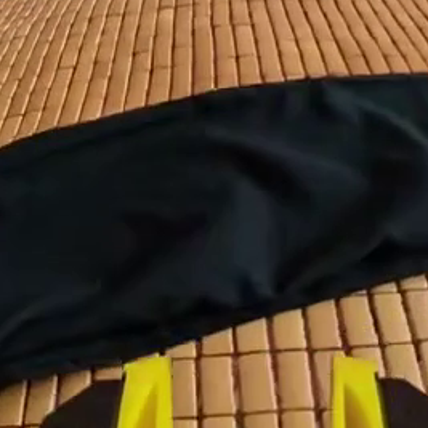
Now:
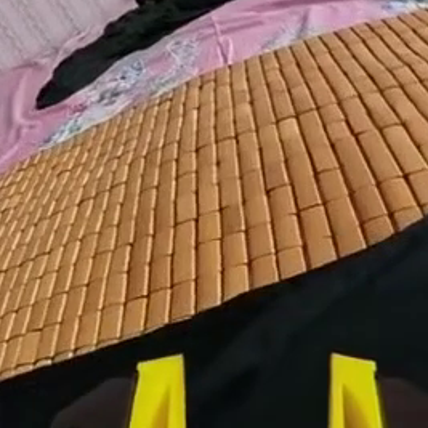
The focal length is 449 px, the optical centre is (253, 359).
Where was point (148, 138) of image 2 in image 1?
[53, 6]
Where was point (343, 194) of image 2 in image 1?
[188, 64]
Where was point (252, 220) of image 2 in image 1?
[116, 71]
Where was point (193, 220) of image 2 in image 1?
[72, 67]
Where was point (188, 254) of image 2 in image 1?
[62, 88]
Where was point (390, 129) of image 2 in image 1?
[241, 27]
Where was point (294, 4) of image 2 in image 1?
out of view
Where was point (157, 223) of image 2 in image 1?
[44, 67]
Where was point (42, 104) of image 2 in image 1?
out of view
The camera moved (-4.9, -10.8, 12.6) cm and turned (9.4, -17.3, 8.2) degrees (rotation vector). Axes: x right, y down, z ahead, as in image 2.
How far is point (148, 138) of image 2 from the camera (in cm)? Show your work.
Same point in image 1: (53, 6)
Lens distortion: too large to triangulate
Estimated depth ~ 54.8 cm
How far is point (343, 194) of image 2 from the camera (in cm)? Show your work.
Same point in image 1: (188, 64)
Lens distortion: too large to triangulate
Estimated depth ~ 35.7 cm
